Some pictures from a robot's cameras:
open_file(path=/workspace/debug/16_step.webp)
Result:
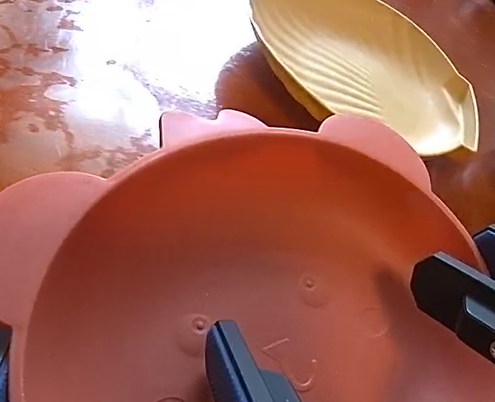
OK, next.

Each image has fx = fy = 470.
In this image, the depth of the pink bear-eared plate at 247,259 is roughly 14.8 cm.
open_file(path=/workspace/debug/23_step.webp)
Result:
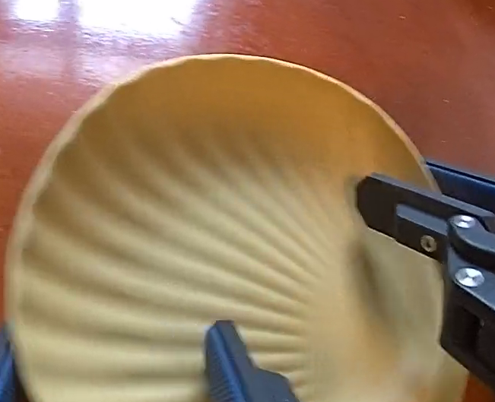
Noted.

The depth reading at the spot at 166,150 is 14.6 cm.
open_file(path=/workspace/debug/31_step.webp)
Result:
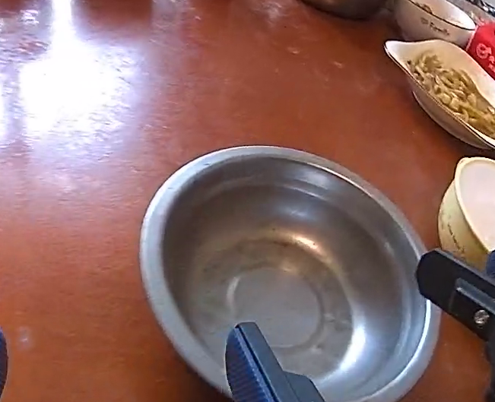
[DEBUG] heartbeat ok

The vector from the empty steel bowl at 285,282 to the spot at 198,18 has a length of 30.0 cm.
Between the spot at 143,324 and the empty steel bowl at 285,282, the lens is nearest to the spot at 143,324.
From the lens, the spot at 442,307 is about 15.7 cm away.
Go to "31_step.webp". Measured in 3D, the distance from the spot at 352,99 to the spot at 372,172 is 9.5 cm.
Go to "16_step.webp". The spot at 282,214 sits 15.6 cm from the camera.
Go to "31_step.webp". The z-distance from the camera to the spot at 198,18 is 44.0 cm.
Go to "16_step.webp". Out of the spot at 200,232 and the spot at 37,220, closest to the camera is the spot at 37,220.
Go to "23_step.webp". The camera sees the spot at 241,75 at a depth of 16.0 cm.
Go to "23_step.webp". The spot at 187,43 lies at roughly 19.3 cm from the camera.
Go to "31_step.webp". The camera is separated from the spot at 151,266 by 18.4 cm.
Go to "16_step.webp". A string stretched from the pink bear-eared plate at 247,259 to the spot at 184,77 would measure 10.1 cm.
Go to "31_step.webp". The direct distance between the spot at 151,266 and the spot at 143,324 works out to 4.3 cm.
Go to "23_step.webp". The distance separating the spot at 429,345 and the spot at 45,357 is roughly 12.7 cm.
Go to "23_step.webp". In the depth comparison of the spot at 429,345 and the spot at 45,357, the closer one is the spot at 45,357.
